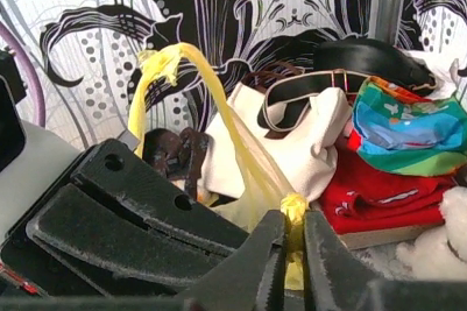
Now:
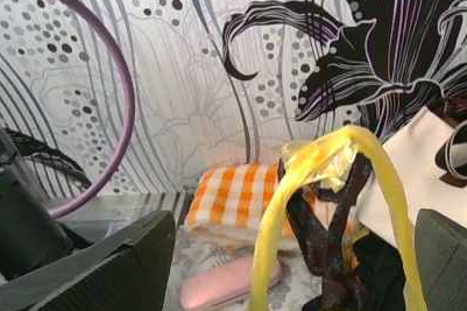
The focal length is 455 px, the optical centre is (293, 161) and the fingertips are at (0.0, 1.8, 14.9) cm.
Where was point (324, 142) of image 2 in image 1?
[162, 53]
